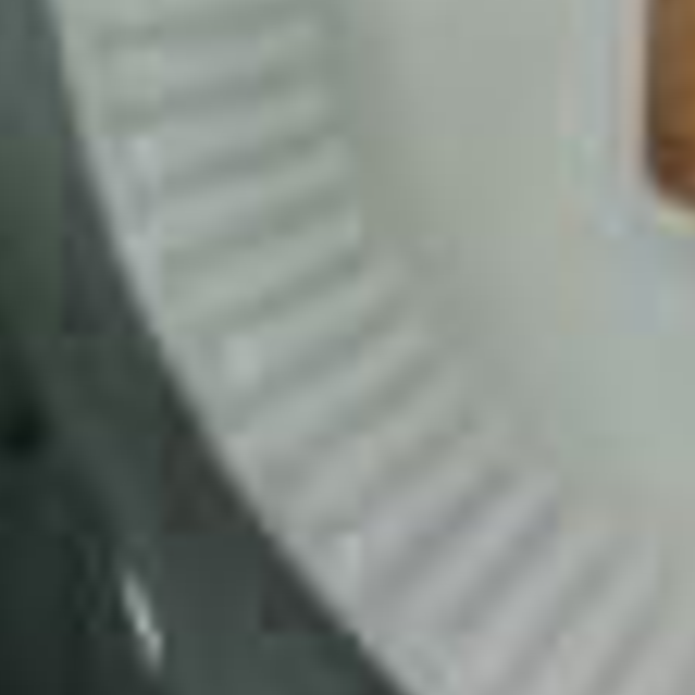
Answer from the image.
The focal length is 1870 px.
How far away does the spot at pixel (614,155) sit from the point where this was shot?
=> 203 mm
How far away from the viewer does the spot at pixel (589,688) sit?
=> 209 mm
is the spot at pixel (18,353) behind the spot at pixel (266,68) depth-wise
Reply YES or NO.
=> YES
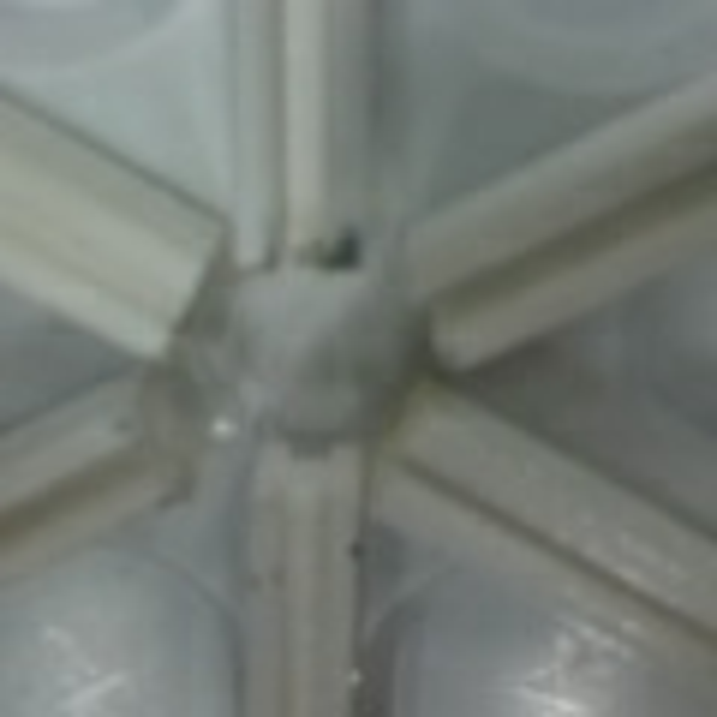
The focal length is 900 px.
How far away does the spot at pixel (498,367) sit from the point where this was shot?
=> 72 mm
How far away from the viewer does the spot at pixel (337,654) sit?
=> 69 mm
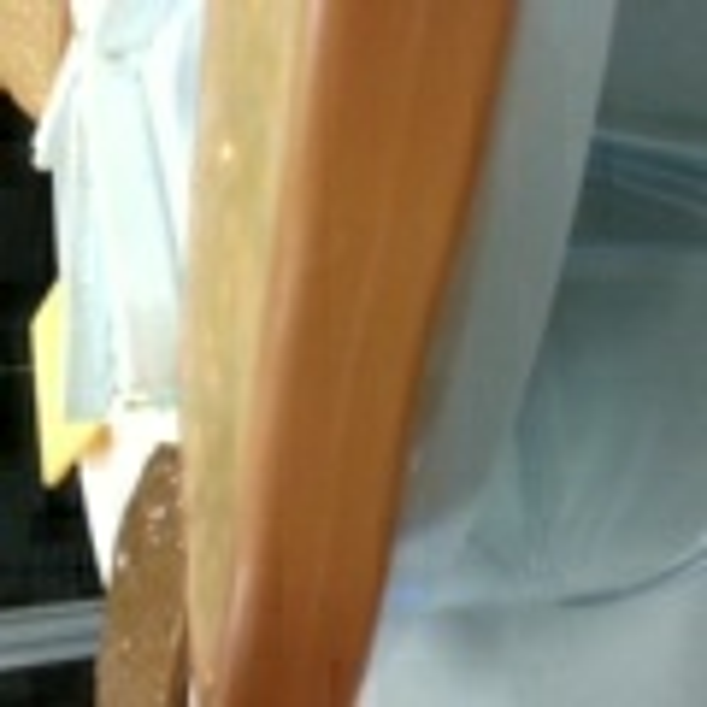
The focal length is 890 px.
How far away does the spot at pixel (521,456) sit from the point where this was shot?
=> 139 mm
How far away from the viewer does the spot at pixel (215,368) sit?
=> 87 mm
